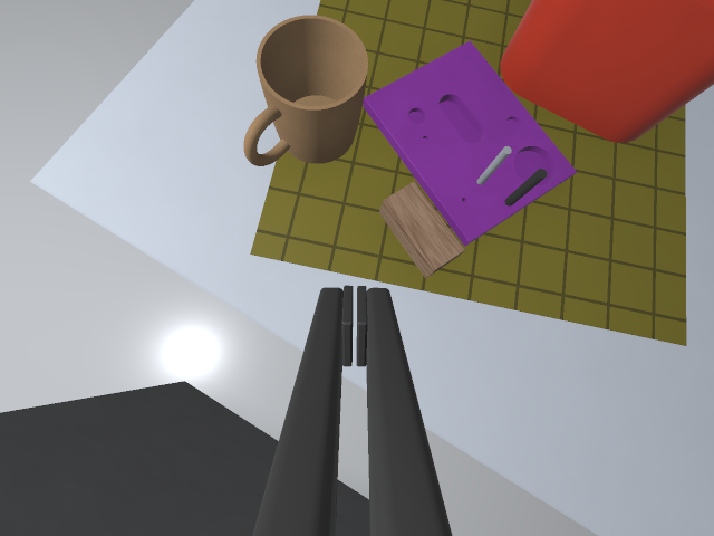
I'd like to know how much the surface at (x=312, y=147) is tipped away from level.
approx. 86 degrees

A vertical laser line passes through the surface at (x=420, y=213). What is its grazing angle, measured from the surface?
approx. 90 degrees

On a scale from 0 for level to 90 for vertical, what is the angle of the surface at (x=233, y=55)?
approx. 0 degrees

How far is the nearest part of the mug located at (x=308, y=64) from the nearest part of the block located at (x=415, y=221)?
approx. 6.2 cm

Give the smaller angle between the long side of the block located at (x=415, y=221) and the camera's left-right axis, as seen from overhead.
approx. 56 degrees

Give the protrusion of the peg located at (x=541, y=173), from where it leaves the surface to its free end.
approx. 5.5 cm

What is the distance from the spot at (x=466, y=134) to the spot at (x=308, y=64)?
approx. 16.1 cm

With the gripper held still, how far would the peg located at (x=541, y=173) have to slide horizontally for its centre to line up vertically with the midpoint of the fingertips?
approx. 19.5 cm

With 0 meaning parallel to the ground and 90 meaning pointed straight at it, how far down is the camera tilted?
approx. 77 degrees

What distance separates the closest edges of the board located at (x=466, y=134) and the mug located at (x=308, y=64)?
approx. 1.3 cm

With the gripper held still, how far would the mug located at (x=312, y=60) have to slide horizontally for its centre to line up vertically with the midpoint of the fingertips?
approx. 20.0 cm

